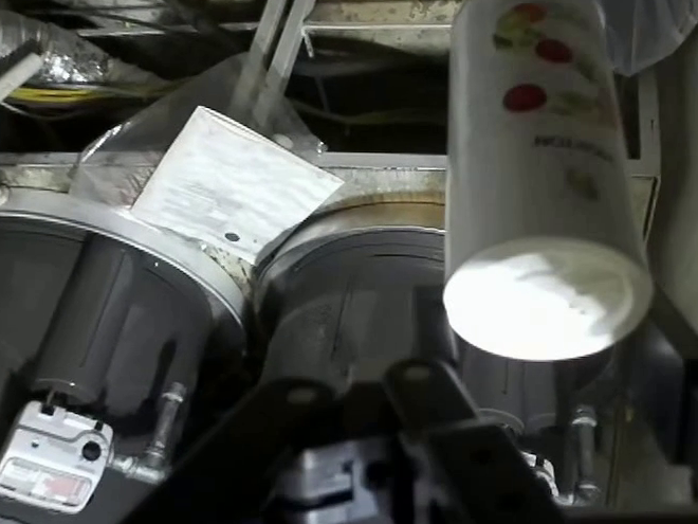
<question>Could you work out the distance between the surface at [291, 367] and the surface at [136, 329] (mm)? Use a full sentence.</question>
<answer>The estimated distance from the surface at [136, 329] to the surface at [291, 367] is 247 mm.</answer>
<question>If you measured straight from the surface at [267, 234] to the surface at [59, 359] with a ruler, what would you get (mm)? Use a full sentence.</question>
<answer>A string stretched from the surface at [267, 234] to the surface at [59, 359] would measure 335 mm.</answer>
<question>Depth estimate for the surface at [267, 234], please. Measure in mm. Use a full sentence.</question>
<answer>Looking through the camera, the surface at [267, 234] is about 1186 mm away.</answer>
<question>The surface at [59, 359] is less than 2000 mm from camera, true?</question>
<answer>Yep</answer>
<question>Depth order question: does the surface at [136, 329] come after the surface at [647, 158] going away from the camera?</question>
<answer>Yep</answer>
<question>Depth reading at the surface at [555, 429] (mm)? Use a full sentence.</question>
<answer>Relative to the camera, the surface at [555, 429] sits at a depth of 1017 mm.</answer>
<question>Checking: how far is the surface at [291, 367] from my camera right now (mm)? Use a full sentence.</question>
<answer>The z-distance from the camera to the surface at [291, 367] is 1122 mm.</answer>
